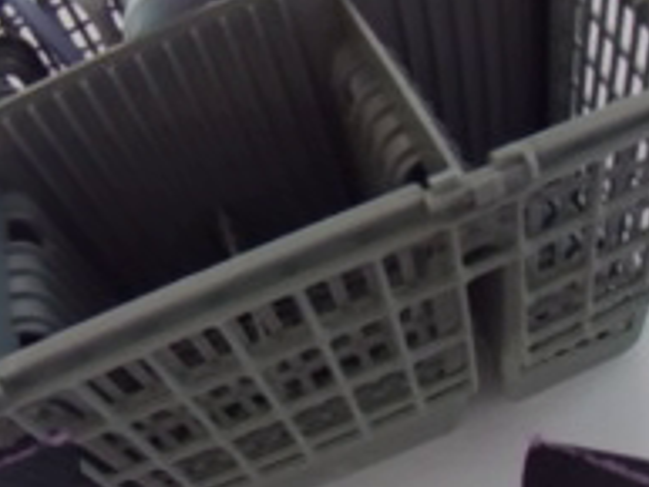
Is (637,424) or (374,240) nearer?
(374,240)

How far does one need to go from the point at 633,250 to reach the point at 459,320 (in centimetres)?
4.6

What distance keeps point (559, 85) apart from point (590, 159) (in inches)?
3.41

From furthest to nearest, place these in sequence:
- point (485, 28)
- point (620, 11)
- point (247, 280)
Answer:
point (485, 28), point (620, 11), point (247, 280)

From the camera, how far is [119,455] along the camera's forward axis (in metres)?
0.159

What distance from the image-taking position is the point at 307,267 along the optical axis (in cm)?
13.2

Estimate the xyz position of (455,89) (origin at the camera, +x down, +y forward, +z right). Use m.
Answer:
(-0.044, 0.211, 0.037)

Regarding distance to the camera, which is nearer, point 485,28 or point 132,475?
point 132,475

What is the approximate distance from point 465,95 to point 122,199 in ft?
0.330

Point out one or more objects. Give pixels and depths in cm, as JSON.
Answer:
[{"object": "cutlery basket", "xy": [368, 340], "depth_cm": 15.9}]

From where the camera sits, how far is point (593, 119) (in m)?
0.129

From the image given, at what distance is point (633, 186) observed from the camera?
15.1cm

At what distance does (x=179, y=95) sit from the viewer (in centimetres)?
18.4

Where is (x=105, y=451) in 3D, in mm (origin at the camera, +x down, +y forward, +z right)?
(45, 157, -48)

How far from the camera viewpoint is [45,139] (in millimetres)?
179

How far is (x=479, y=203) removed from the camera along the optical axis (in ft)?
0.424

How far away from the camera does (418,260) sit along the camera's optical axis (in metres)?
0.146

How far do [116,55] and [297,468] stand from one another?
0.113 meters
